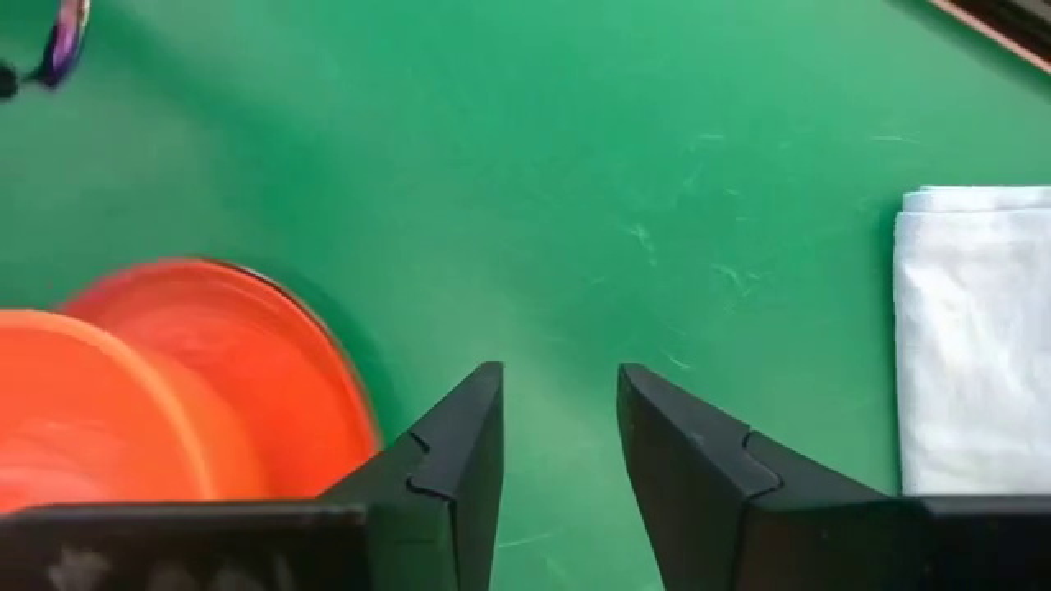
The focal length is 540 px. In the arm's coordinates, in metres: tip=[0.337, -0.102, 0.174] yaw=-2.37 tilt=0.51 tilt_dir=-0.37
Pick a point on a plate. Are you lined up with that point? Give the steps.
Plate: at (304, 370)
Going straight down, the gripper lands at: (622, 366)
Error right in the image ≈ -0.171 m
Error up in the image ≈ -0.004 m
Image right, in the arm's axes = (cos(yaw), sin(yaw)) = (cos(-2.37), sin(-2.37)) = (-0.717, -0.697)
Image up, in the arm's axes = (-sin(yaw), cos(yaw)) = (0.697, -0.717)
Move = error right · image right + error up · image up = -0.171 · (-0.717, -0.697) + (-0.004) · (0.697, -0.717) = (0.120, 0.122) m
New position = tip + move = (0.337, -0.102) + (0.120, 0.122) = (0.457, 0.020) m
Distance to move = √(0.120² + 0.122²) = 0.171 m
Lined up (within 0.02 m)? 0.171 ≥ 0.02, so no
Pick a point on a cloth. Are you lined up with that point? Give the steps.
Cloth: at (972, 335)
Going straight down, the gripper lands at: (622, 366)
Error right in the image ≈ 0.161 m
Error up in the image ≈ 0.014 m
Image right, in the arm's axes = (cos(yaw), sin(yaw)) = (cos(-2.37), sin(-2.37)) = (-0.717, -0.697)
Image up, in the arm's axes = (-sin(yaw), cos(yaw)) = (0.697, -0.717)
Move = error right · image right + error up · image up = 0.161 · (-0.717, -0.697) + 0.014 · (0.697, -0.717) = (-0.106, -0.122) m
New position = tip + move = (0.337, -0.102) + (-0.106, -0.122) = (0.231, -0.224) m
Distance to move = √((-0.106)² + (-0.122)²) = 0.162 m
Lined up (within 0.02 m)? 0.162 ≥ 0.02, so no
